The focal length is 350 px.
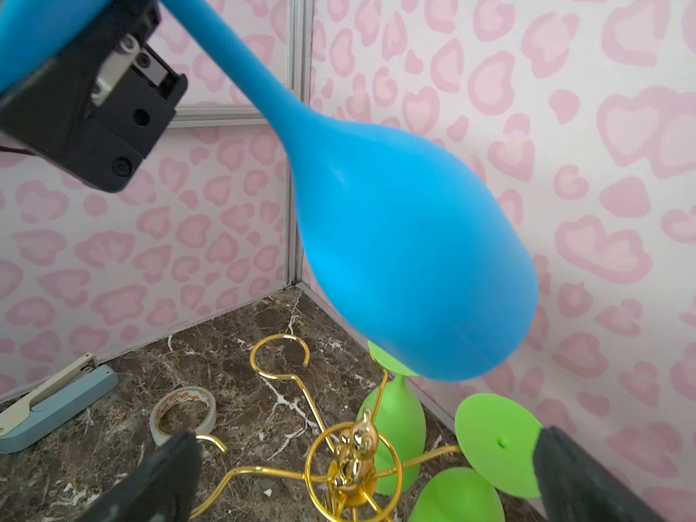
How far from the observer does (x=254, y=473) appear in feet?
1.709

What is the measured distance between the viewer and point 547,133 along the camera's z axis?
1.358 ft

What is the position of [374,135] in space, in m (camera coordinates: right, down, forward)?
(0.008, -0.035, 0.102)

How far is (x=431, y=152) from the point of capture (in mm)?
107

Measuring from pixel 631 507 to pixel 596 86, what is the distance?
0.436 meters

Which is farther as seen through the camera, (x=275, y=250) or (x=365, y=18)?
(x=275, y=250)

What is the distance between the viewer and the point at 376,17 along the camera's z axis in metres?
0.557

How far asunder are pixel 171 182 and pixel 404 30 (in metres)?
0.482

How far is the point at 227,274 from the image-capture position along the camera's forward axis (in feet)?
2.739

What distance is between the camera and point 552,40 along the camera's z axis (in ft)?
1.270

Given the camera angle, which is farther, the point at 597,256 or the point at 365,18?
the point at 365,18

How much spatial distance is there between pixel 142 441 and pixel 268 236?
0.455 meters

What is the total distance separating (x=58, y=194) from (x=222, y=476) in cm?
47.8

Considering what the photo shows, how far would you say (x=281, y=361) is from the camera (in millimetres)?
695

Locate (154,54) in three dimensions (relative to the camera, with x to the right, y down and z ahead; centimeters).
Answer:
(-8.9, -9.0, 16.3)

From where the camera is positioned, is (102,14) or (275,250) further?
(275,250)

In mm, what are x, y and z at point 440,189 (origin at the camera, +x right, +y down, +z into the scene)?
(27, -20, 101)

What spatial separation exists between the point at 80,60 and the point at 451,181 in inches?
4.22

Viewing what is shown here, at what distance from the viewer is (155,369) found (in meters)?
0.655

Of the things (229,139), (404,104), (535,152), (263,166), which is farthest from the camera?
(263,166)

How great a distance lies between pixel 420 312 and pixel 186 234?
71.7 cm

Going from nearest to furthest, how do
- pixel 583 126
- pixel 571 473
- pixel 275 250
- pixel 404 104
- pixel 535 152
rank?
pixel 571 473 → pixel 583 126 → pixel 535 152 → pixel 404 104 → pixel 275 250

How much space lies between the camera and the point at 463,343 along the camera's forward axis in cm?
11.3
